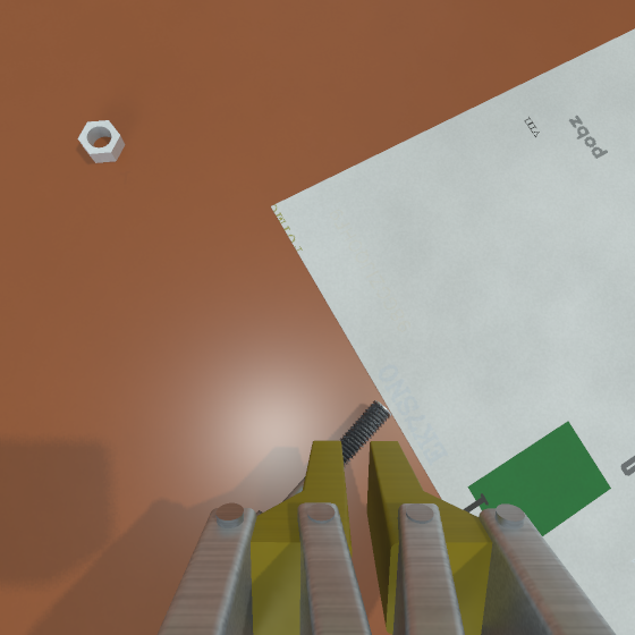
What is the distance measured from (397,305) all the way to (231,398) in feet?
0.17

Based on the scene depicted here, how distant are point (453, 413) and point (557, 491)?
34mm

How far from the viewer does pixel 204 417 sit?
131 mm

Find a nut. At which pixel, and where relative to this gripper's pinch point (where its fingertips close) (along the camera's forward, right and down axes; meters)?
(96, 133), offset (0.025, -0.069, -0.087)

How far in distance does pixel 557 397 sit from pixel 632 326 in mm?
32

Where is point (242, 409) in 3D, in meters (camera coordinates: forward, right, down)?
(0.132, -0.019, 0.024)

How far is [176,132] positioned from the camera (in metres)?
0.15

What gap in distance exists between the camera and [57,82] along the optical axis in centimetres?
14.6

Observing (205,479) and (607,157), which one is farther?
(607,157)

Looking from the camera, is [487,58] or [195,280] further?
[487,58]

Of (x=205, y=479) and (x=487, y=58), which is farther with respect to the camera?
(x=487, y=58)

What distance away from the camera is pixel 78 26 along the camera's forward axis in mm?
151

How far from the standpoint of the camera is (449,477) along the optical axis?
0.13 metres

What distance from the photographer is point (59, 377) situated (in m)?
0.13

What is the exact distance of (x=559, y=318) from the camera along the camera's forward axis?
0.14m

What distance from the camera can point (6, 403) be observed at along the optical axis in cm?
12.7

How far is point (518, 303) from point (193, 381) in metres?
0.09

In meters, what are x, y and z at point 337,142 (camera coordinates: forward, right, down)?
(0.151, 0.006, -0.051)
